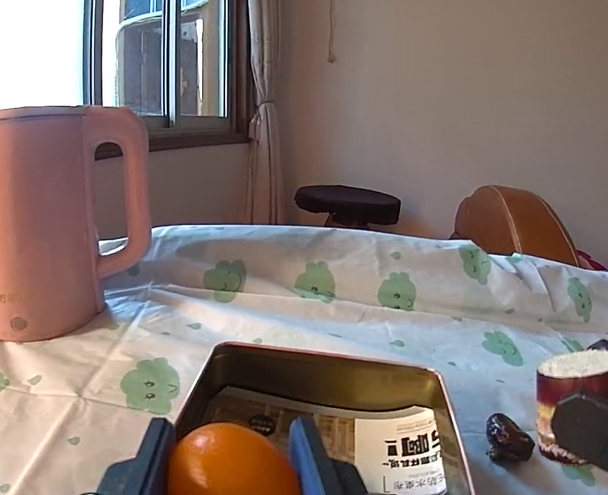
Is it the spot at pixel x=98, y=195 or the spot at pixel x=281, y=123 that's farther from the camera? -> spot at pixel x=281, y=123
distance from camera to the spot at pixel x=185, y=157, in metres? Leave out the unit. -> 1.79
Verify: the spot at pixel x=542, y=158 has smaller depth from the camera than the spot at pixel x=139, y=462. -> no
